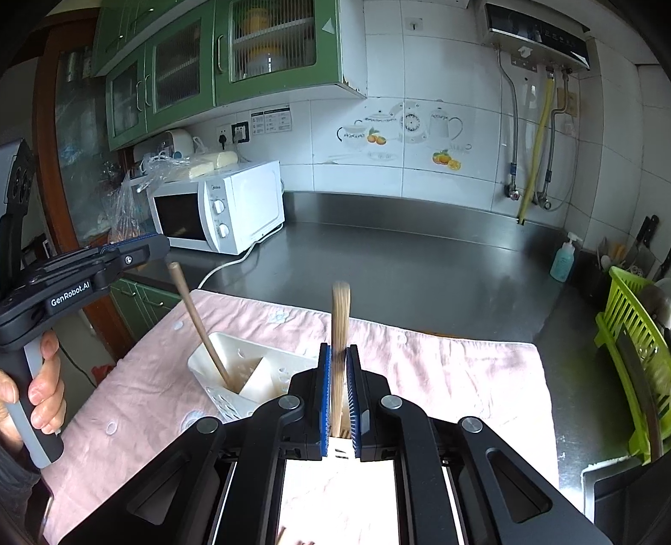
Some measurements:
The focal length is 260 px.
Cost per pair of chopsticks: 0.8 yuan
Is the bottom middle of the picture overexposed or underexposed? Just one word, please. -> Overexposed
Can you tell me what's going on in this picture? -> In a tiled kitchen, a black gripper holds a bundle of thin wooden sticks above a counter covered with a pink cloth, while a person's hand holds another gripper device at the left.
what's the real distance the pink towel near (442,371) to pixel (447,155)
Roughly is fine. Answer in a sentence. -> In the real scene, the pink towel near (442,371) and pixel (447,155) are separated by 700 mm, point to point.
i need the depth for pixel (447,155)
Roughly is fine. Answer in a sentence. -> Measured from the camera, pixel (447,155) is 761 mm away.
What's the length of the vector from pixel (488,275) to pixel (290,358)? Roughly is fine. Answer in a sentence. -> As the crow flies, pixel (488,275) to pixel (290,358) is 634 mm.
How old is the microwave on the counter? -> The photo can't tell me how old it is.
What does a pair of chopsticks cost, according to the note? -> 0.8 yuan per pair
